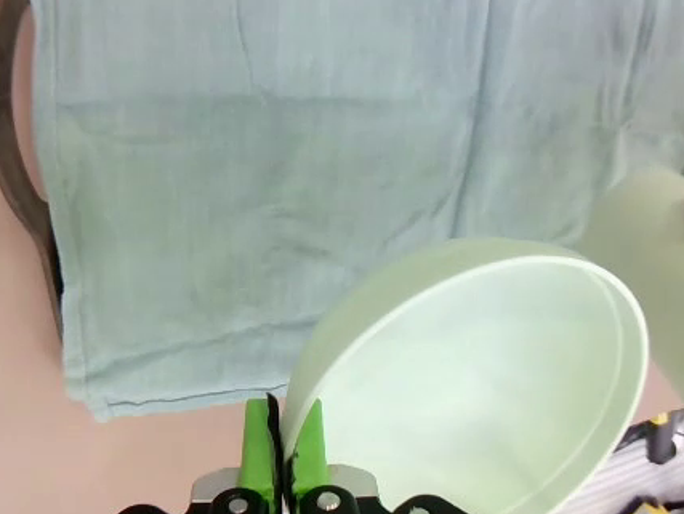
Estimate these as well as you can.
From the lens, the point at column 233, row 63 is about 23 cm away.
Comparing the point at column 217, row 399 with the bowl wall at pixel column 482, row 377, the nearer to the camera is the bowl wall at pixel column 482, row 377.
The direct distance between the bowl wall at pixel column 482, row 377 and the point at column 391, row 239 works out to 13 cm.
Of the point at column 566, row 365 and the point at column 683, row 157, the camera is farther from the point at column 683, row 157.
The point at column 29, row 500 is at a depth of 33 cm.
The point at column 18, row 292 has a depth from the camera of 26 cm.
